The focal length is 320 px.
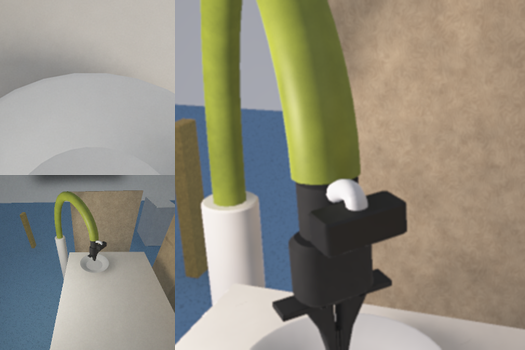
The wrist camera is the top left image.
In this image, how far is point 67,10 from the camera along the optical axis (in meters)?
0.20

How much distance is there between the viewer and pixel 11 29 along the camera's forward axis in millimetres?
210

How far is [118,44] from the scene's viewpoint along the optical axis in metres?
0.20

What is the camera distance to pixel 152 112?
0.17 metres

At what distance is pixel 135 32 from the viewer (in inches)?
7.78

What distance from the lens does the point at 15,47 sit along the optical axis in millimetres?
208
